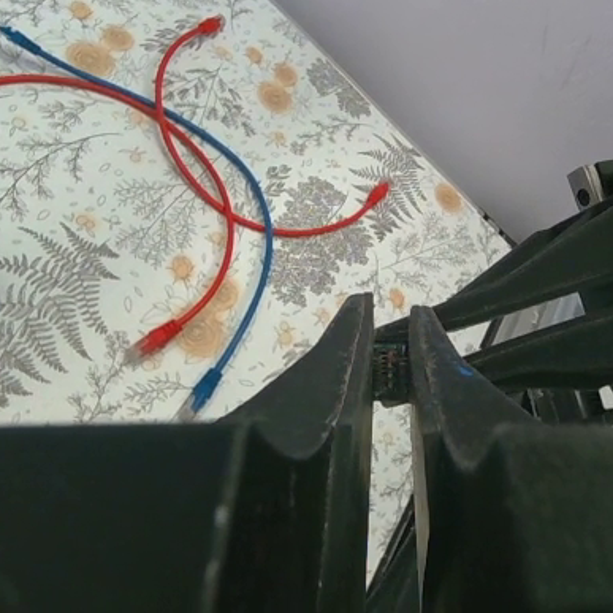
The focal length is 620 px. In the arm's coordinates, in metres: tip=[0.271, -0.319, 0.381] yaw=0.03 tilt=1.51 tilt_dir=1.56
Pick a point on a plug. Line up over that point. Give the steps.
Plug: at (392, 371)
Where the gripper would land: (62, 537)
Error right in the picture ≈ 0.012 m
Error up in the picture ≈ -0.005 m, after correcting for the viewing angle (in raw pixels, the point is above the landing spot)
Picture right, in the arm's axes = (cos(yaw), sin(yaw)) = (cos(0.03), sin(0.03)) = (1.000, 0.030)
Picture up, in the arm's axes = (-sin(yaw), cos(yaw)) = (-0.030, 1.000)
Move = error right · picture right + error up · picture up = 0.012 · (1.000, 0.030) + (-0.005) · (-0.030, 1.000) = (0.012, -0.005) m
New position = tip + move = (0.271, -0.319) + (0.012, -0.005) = (0.283, -0.324) m
Distance to move = √(0.012² + (-0.005)²) = 0.013 m
Already lined up (within 0.02 m)? 0.013 < 0.02, so yes
